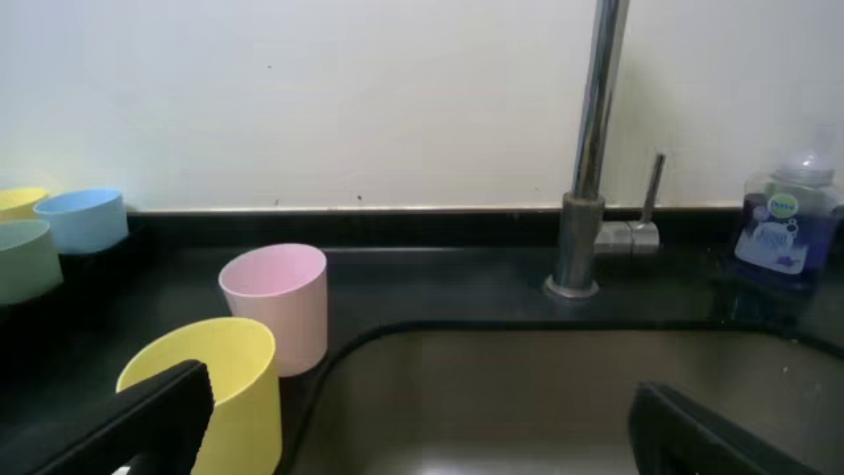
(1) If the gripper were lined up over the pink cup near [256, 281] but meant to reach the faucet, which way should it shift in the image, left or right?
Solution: Right
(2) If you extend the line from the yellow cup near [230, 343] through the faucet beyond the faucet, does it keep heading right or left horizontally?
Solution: Right
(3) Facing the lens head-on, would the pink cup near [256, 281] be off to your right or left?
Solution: Right
